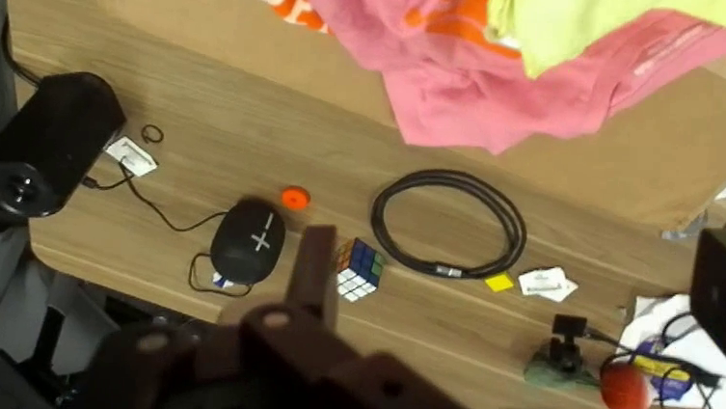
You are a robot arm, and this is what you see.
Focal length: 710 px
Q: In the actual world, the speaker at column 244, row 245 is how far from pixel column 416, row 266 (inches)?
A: 10.1
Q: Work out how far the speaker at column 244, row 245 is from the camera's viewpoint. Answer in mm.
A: 978
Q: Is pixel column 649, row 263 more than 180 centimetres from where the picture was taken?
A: no
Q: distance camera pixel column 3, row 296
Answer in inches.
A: 67.1
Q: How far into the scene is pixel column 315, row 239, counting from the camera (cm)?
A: 15.0
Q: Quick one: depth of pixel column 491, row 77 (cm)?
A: 44.6
